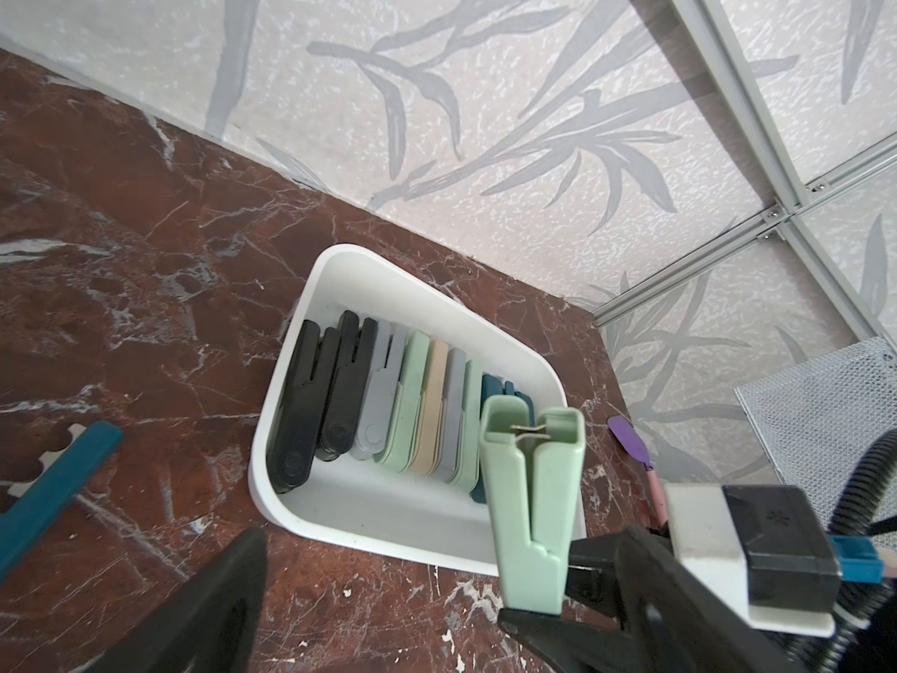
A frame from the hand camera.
How much more forward travel do the fingers need to be level with the white storage box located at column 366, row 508?
=> I'd say 17.5 cm.
Align with the white storage box: left or right?
=> Left.
